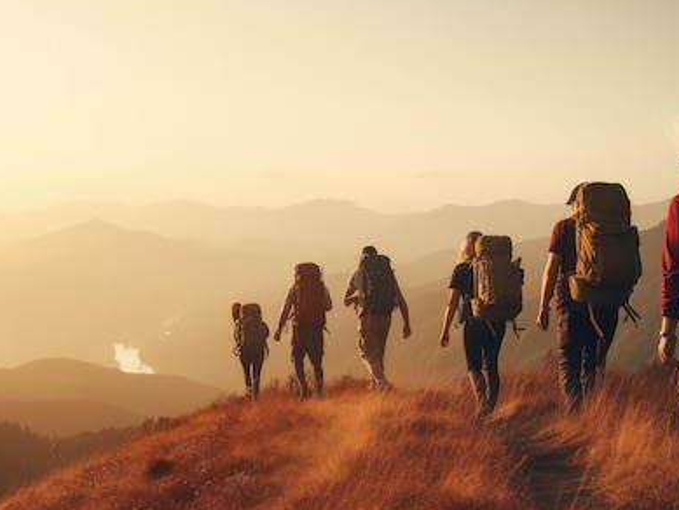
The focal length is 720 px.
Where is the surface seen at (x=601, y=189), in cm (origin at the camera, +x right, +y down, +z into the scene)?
(278, -69, 751)

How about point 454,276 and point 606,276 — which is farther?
point 454,276

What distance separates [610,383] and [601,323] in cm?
253

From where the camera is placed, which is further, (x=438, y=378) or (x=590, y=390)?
(x=438, y=378)

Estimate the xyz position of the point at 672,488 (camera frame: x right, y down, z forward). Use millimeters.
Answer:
(2622, 1833, 5434)

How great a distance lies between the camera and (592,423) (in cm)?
797

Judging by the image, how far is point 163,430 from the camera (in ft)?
59.7

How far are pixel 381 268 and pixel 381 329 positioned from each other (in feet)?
3.49

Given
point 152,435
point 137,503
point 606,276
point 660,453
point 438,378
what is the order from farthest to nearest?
point 152,435 > point 438,378 > point 137,503 > point 606,276 > point 660,453

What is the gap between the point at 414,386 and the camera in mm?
11458

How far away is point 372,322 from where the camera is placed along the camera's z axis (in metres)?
12.3

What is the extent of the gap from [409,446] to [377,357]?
4796 millimetres

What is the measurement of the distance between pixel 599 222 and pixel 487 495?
3.46 metres

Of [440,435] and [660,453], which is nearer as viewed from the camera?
[660,453]

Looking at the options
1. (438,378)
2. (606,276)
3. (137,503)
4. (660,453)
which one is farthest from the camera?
(438,378)

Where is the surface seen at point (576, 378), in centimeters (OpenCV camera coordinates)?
(293, 152, 864)

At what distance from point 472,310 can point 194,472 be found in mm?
4641

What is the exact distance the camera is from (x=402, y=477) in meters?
6.16

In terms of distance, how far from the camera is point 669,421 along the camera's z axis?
7399 millimetres

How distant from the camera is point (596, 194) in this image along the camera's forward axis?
24.5ft

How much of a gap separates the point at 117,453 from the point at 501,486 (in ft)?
43.5

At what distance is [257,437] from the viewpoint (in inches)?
448

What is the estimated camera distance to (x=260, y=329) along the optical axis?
16997 mm
